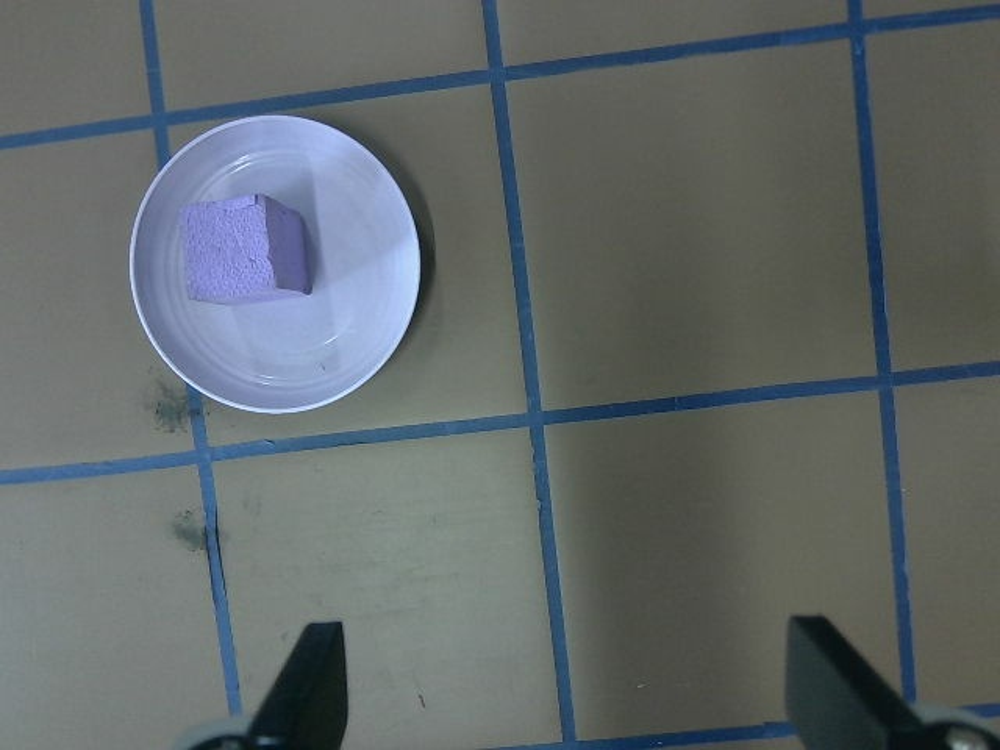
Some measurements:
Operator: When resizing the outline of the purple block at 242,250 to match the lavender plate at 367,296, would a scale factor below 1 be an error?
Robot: yes
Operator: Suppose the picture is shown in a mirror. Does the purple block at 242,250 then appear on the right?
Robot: yes
